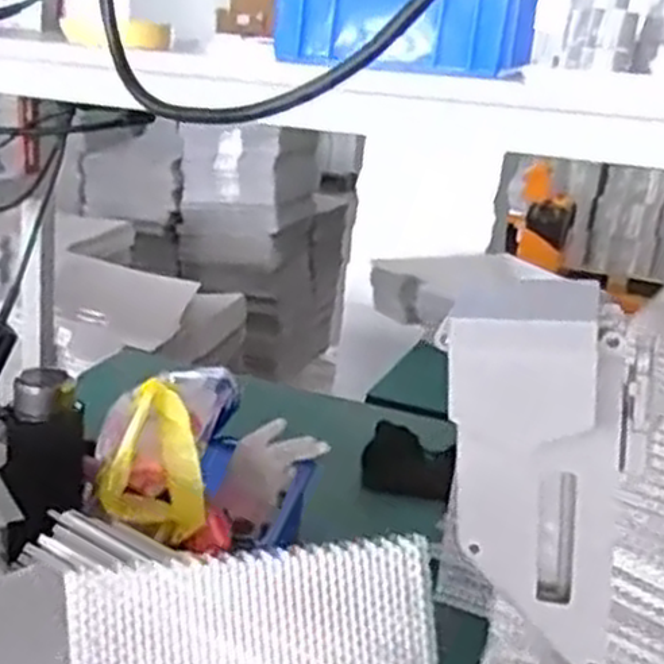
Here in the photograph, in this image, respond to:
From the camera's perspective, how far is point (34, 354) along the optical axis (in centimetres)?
119.3

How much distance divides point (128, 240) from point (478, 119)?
94.6cm

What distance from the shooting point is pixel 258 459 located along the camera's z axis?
111.3 centimetres

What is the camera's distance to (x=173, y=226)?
2860mm

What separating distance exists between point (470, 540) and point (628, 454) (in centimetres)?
7.8

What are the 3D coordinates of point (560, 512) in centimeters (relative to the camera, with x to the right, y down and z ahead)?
(9.5, 7.6, 41.1)

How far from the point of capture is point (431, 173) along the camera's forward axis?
2217mm

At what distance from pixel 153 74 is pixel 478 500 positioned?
1.598ft

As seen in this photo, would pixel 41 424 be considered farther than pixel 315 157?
No

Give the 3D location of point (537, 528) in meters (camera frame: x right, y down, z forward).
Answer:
(0.086, 0.084, 0.414)

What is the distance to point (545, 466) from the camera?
15.73 inches

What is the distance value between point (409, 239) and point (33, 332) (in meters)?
1.279

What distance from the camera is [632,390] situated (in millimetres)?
383

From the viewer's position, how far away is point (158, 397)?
938mm

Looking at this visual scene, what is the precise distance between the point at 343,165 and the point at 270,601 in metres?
2.374

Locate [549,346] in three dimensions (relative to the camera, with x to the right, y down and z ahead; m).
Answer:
(0.080, 0.006, 0.366)

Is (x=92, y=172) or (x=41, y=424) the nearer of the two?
(x=41, y=424)

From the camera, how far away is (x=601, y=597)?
42.4 cm

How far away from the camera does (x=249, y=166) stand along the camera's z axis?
2715 millimetres

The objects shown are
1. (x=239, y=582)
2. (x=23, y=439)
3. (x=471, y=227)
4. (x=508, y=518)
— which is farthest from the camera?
(x=471, y=227)

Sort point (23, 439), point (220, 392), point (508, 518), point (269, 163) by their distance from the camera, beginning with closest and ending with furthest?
point (508, 518)
point (23, 439)
point (220, 392)
point (269, 163)

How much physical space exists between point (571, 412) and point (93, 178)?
2.545 metres
